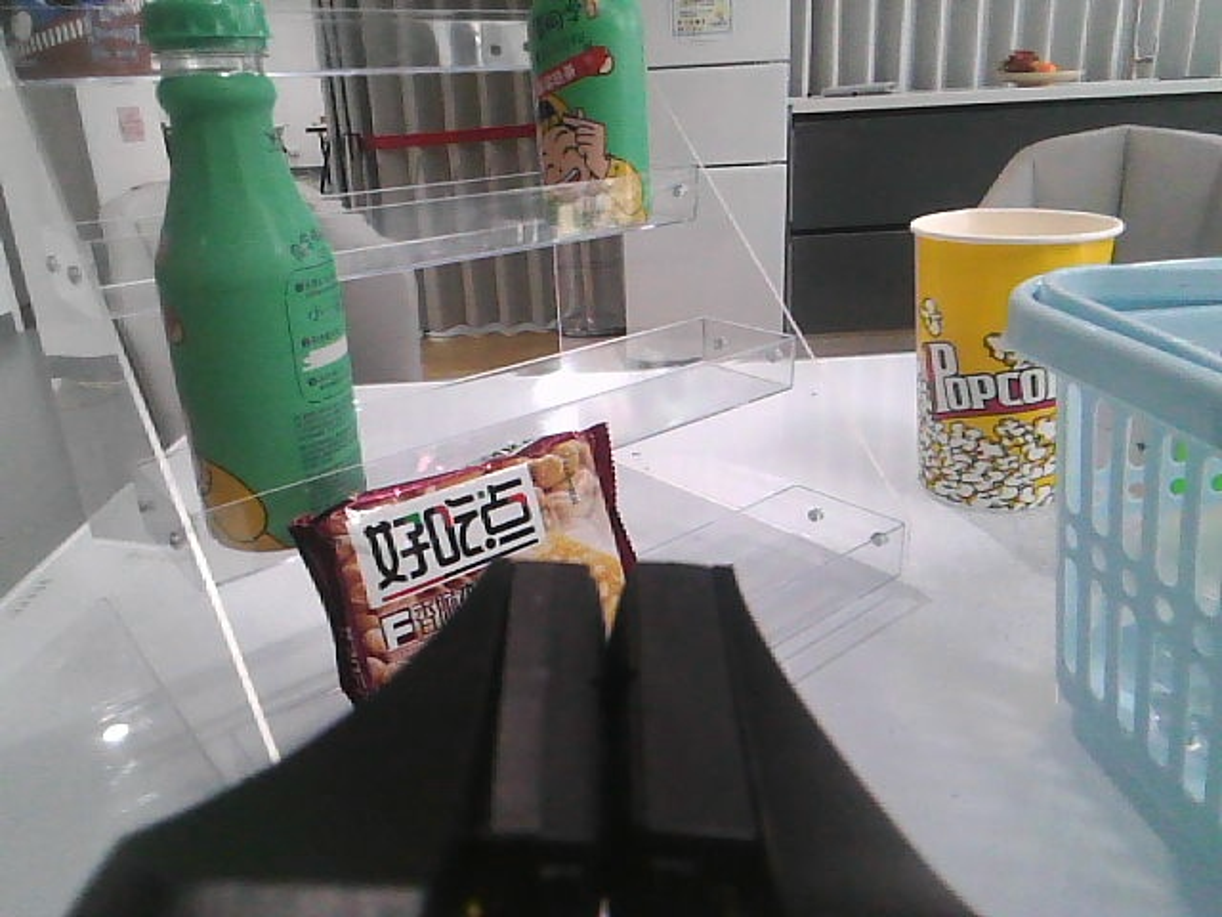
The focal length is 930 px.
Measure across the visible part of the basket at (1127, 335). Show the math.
Actual span: about 20.4 cm
Opposite edges: (1114, 266), (1114, 776)
Apparent span = 776 - 266 = 510 px
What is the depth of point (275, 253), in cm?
34.9
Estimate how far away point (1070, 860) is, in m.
0.339
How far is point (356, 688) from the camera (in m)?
0.349
